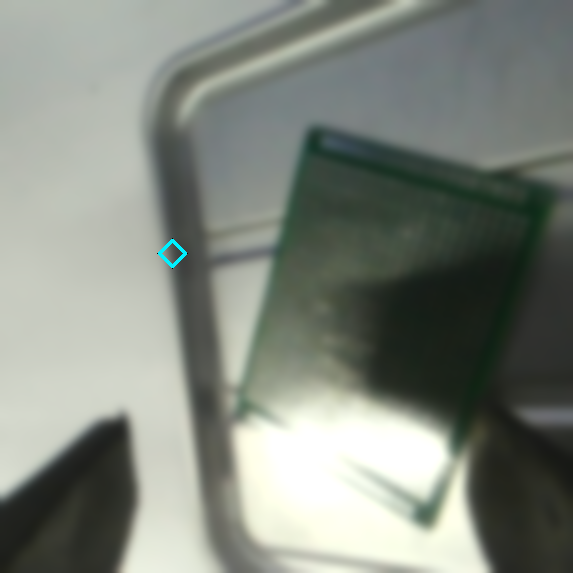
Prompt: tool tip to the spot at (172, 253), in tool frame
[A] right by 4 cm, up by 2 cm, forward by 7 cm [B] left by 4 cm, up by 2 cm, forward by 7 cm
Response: [B]

